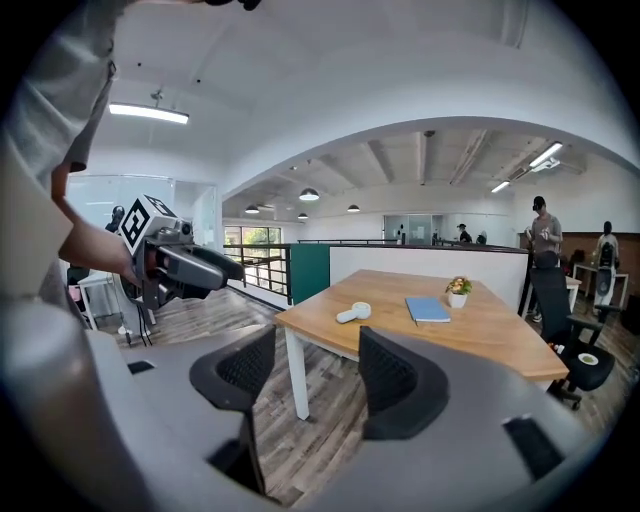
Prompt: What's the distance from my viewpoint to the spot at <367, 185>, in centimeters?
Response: It's about 571.7 centimeters away.

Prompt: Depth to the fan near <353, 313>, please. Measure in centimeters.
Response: Maybe 54.0 centimeters.

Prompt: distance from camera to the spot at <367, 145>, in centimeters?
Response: It's about 341.7 centimeters away.

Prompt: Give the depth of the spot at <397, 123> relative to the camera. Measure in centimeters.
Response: It's about 110.8 centimeters away.

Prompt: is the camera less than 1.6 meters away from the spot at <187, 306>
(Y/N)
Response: N

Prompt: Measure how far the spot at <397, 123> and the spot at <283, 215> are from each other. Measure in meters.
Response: It comes to 5.689 meters.

